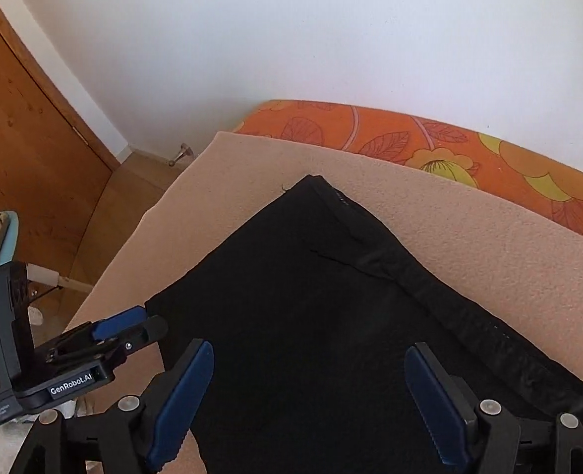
Input: How far away does the pants at x=312, y=313 sit from the point where this was shot, in meters? Use a full sentence.
Output: Seen from the camera, the pants at x=312, y=313 lies at a depth of 0.199m.
Input: Distance of point x=311, y=33 from the lens, in meters? Use a full sentence.
Output: Relative to the camera, point x=311, y=33 sits at a depth of 0.271m.
Input: What is the depth value of point x=539, y=127, in meters? Use a full sentence.
Output: Along the camera's viewing axis, point x=539, y=127 is 0.189m out.
Input: Order point x=182, y=220 and point x=89, y=185 by distance to the camera: which is closest? Use a full sentence.
Output: Of point x=182, y=220 and point x=89, y=185, the camera is closer to point x=182, y=220.
Input: Less than 0.2m from the camera: is that where point x=127, y=268 is? Yes or no?
Output: no
